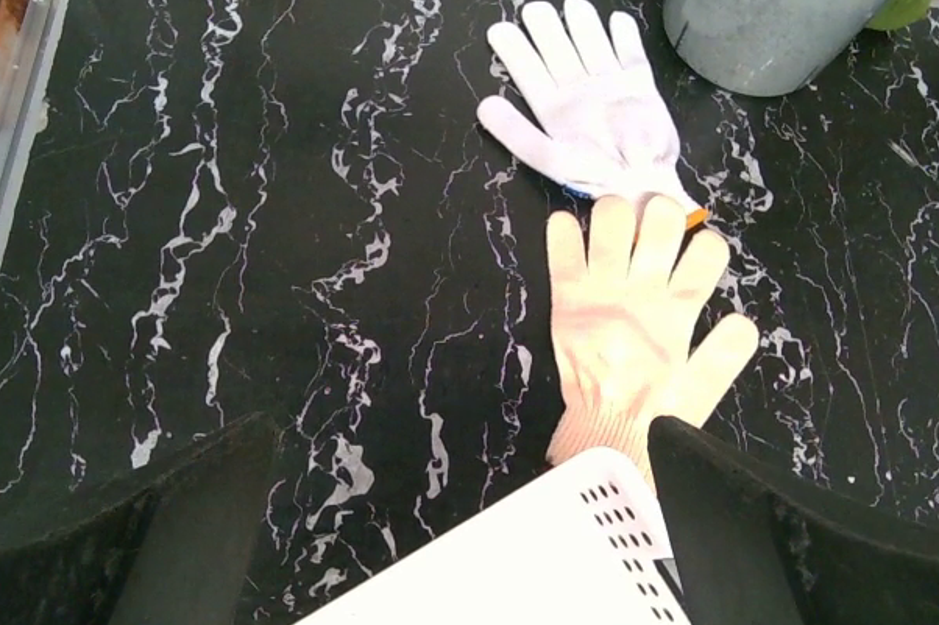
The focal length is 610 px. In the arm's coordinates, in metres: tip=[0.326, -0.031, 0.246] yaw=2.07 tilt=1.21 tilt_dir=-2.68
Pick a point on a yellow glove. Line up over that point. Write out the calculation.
Yellow glove: pixel (623, 314)
Spot straight below the gripper: (423, 510)
Gap right in the image ≈ 0.129 m
Gap up in the image ≈ 0.129 m
Image right, in the arm's axes = (cos(yaw), sin(yaw)) = (cos(2.07), sin(2.07)) = (-0.479, 0.878)
Image up, in the arm's axes = (-sin(yaw), cos(yaw)) = (-0.878, -0.479)
Move = gap right × image right + gap up × image up = 0.129 × (-0.479, 0.878) + 0.129 × (-0.878, -0.479) = (-0.175, 0.051) m
New position = tip + move = (0.326, -0.031) + (-0.175, 0.051) = (0.151, 0.020) m
Length of the move = √((-0.175)² + 0.051²) = 0.182 m
Lined up before moving (within 0.02 m)? 0.182 ≥ 0.02, so no
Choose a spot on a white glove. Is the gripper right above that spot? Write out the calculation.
White glove: pixel (612, 142)
Spot straight below the gripper: (423, 510)
Gap right in the image ≈ 0.131 m
Gap up in the image ≈ 0.266 m
Image right, in the arm's axes = (cos(yaw), sin(yaw)) = (cos(2.07), sin(2.07)) = (-0.479, 0.878)
Image up, in the arm's axes = (-sin(yaw), cos(yaw)) = (-0.878, -0.479)
Move = gap right × image right + gap up × image up = 0.131 × (-0.479, 0.878) + 0.266 × (-0.878, -0.479) = (-0.296, -0.012) m
New position = tip + move = (0.326, -0.031) + (-0.296, -0.012) = (0.030, -0.043) m
Length of the move = √((-0.296)² + (-0.012)²) = 0.296 m
Lined up (within 0.02 m)? 0.296 ≥ 0.02, so no
